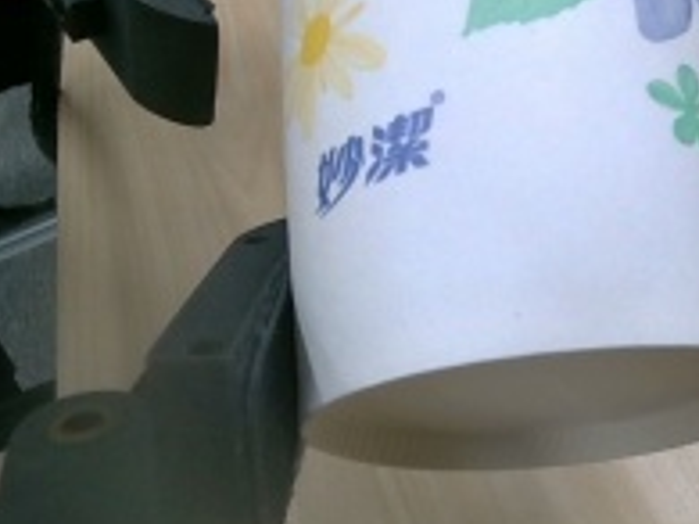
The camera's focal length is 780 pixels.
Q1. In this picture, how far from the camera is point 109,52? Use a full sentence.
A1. The camera sees point 109,52 at a depth of 12.4 centimetres.

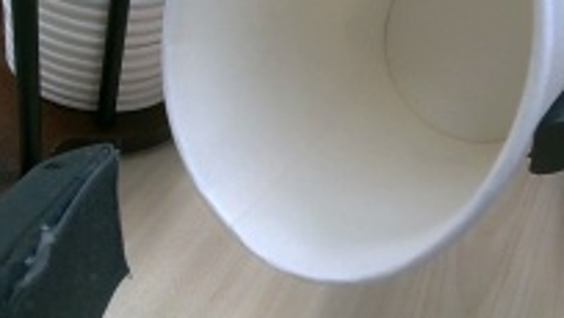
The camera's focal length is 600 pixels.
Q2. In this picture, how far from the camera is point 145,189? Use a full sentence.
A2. The camera sees point 145,189 at a depth of 22.3 centimetres.

